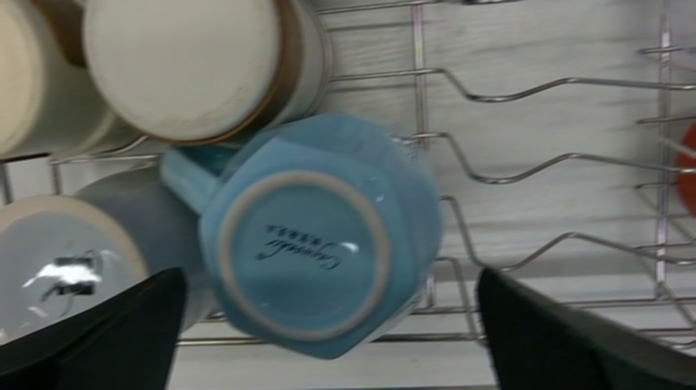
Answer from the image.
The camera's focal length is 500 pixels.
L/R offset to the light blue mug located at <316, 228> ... Left by 0.1 inches
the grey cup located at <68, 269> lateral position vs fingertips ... Left by 3.4 inches
